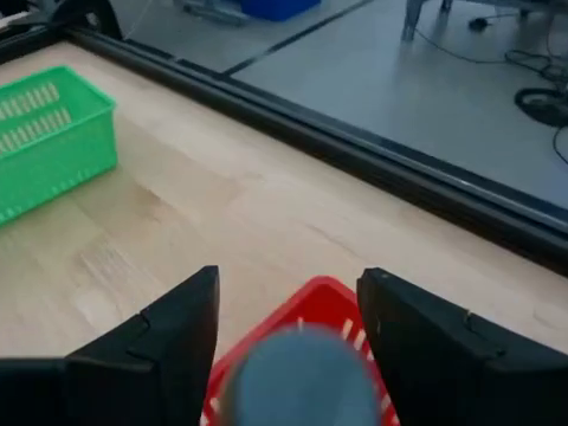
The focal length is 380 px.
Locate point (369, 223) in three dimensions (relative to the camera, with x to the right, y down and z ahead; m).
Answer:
(0.058, 0.007, 0.268)

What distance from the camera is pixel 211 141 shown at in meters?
0.34

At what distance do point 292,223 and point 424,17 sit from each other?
281.7 centimetres

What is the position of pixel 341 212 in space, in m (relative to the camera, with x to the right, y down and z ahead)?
(0.040, 0.000, 0.276)

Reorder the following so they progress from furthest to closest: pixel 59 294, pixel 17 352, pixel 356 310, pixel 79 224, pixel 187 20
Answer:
pixel 187 20
pixel 79 224
pixel 59 294
pixel 17 352
pixel 356 310

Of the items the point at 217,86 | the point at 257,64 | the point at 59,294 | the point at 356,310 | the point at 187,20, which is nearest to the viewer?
the point at 356,310

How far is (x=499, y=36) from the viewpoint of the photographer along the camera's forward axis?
2328 millimetres

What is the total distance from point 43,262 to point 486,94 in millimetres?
2088

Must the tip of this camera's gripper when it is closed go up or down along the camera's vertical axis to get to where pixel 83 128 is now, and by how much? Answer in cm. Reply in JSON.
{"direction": "up", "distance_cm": 8.1}

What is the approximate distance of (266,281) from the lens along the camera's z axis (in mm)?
236

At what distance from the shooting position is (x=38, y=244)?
257 millimetres

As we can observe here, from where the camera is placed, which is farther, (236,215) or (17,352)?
(236,215)

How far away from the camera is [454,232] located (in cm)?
26.2

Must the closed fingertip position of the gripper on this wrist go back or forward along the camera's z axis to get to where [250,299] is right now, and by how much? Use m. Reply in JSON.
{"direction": "forward", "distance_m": 0.117}

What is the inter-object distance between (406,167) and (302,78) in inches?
76.23

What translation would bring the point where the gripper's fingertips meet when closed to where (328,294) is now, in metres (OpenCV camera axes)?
(0.017, 0.014, 0.051)

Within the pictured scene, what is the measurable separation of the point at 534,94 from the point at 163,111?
201.8cm

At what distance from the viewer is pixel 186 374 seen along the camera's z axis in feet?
0.23

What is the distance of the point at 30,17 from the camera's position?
1.704 ft

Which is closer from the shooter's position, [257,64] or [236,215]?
[236,215]

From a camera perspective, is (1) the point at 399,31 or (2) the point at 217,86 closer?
(2) the point at 217,86

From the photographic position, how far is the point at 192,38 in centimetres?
258.1

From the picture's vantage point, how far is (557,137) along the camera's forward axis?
1.64 metres

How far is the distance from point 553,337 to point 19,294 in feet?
1.01

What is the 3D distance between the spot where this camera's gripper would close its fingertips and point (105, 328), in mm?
154

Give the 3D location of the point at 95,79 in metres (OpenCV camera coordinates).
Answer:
(-0.221, -0.156, 0.430)

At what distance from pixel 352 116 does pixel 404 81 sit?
1.403 feet
